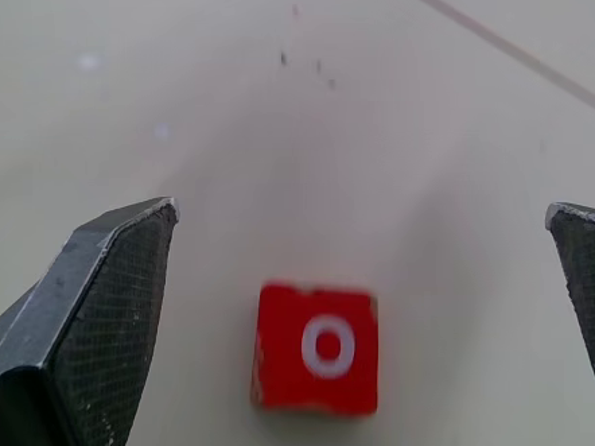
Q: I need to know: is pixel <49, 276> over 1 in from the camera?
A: yes
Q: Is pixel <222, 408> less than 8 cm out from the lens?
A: no
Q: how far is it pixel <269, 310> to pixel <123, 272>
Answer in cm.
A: 6 cm
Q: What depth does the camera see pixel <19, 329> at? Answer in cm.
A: 6 cm
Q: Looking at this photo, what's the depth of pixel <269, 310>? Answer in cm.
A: 13 cm
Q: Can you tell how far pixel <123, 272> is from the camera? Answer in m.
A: 0.08 m
